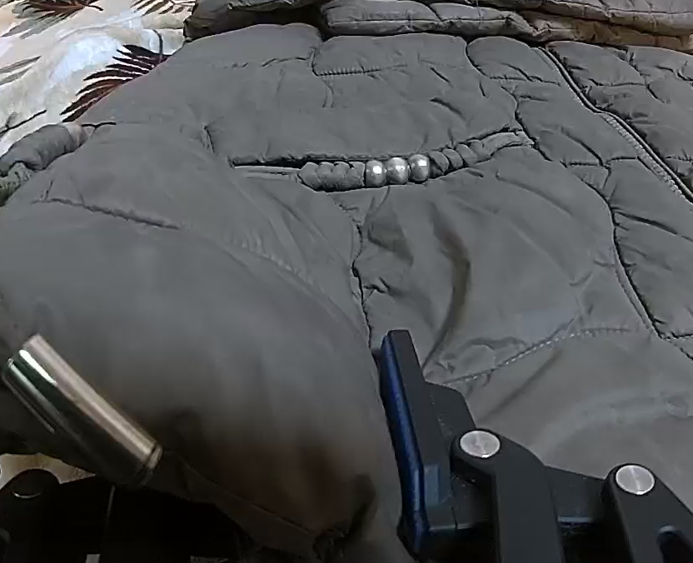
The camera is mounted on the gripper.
* **the grey quilted jacket at (542, 188) depth estimate:** 18.2 cm
* **farther of pixel (575, 268) and pixel (99, 322):** pixel (575, 268)
* **estimated 3D distance, pixel (47, 76) to the grey quilted jacket at (542, 188):** 33.1 cm
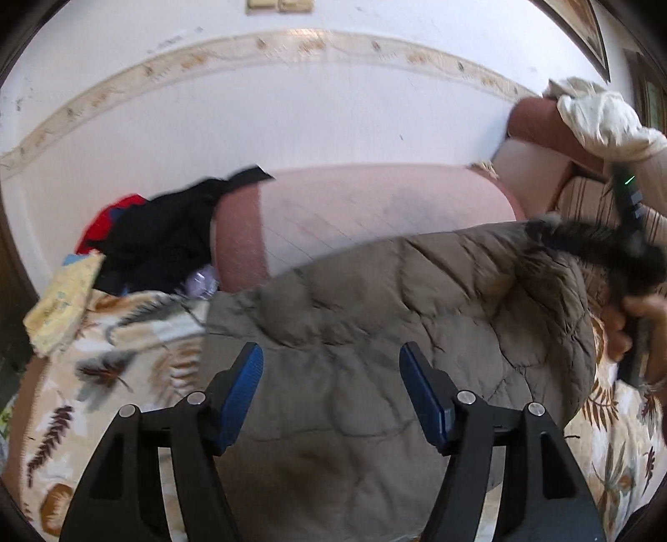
* **the leaf-print bed cover at (125, 375) depth estimate:** 30.0 cm
* **farther of pixel (335, 154) and pixel (149, 332):** pixel (335, 154)
* **estimated 3D distance, pixel (262, 93) to the leaf-print bed cover at (125, 375):** 65.7 cm
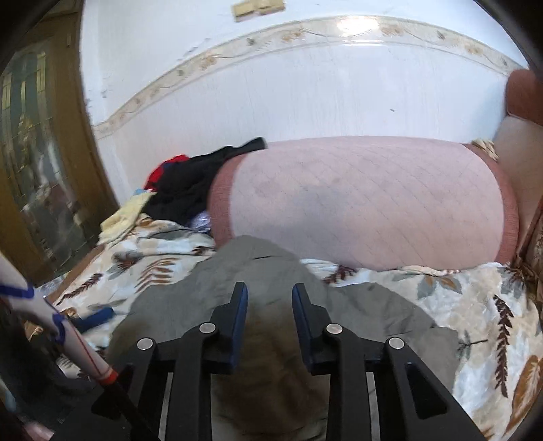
* **pixel (272, 108) depth estimate:** 55.7 cm
* **farther of pixel (144, 76) and pixel (151, 247):** pixel (144, 76)
* **estimated 3D distance, the white tiled wall at (305, 95) to the pink bolster pillow at (367, 200):** 38.6 cm
